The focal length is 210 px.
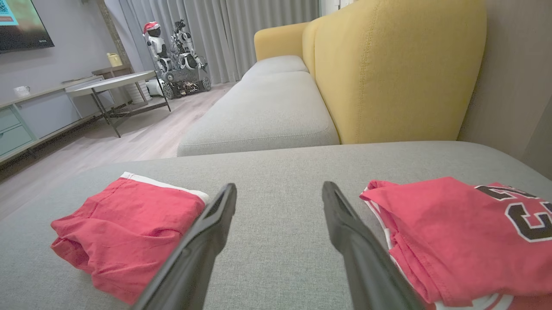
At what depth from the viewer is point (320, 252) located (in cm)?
25.5

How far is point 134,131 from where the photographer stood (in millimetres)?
2064

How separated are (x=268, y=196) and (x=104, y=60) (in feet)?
12.34

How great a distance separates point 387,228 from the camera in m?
0.25

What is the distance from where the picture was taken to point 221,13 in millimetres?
3183

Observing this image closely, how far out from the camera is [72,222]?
25.2cm

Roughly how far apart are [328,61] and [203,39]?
3.32m

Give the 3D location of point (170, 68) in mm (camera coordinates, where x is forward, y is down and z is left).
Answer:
(3288, -1629, 1655)

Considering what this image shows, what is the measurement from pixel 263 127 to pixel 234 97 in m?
0.43

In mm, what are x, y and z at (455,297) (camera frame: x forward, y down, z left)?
(162, 100, -142)

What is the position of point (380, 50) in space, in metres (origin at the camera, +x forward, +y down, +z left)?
(0.482, -0.281, -0.240)

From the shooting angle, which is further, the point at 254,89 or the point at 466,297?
the point at 254,89

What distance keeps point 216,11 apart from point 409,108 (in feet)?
12.16

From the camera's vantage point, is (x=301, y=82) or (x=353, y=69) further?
(x=301, y=82)

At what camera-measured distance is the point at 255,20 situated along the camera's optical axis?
3.21 metres

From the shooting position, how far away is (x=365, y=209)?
0.30 metres

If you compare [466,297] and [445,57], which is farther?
[445,57]

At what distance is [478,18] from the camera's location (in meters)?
0.43

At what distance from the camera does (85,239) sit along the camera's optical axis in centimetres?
23.3

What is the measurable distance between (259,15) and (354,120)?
3448 mm

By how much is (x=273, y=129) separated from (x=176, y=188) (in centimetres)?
42.8

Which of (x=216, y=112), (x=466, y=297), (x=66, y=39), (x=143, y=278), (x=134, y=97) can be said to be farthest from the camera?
(x=134, y=97)

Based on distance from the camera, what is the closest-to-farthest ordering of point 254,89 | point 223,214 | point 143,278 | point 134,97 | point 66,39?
point 223,214, point 143,278, point 254,89, point 66,39, point 134,97
